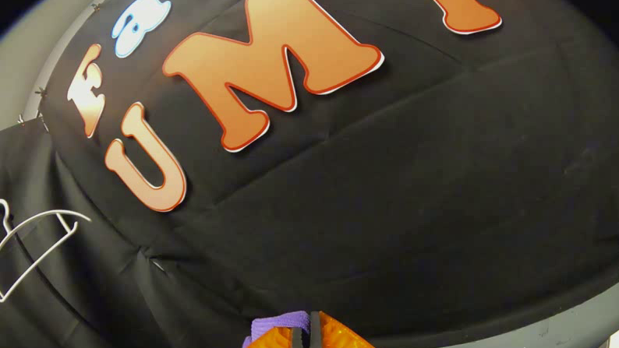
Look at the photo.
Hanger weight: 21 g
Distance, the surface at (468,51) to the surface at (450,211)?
In the real scene, the surface at (468,51) and the surface at (450,211) are separated by 38.6 centimeters, point to point.
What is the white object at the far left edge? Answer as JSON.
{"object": "clothes hanger"}
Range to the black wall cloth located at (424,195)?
The distance from the camera to the black wall cloth located at (424,195) comes out to 48.3 centimeters.
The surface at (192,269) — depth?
From the viewpoint of this photo, the surface at (192,269) is 82.7 centimeters away.
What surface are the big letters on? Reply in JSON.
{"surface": "black cloth"}
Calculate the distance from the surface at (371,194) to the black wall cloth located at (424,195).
Going straight from the surface at (371,194) to the black wall cloth located at (424,195) covers 11.4 centimeters.
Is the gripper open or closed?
The gripper looks closed, or nearly so.
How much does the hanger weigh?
The hanger weighs 21 g.
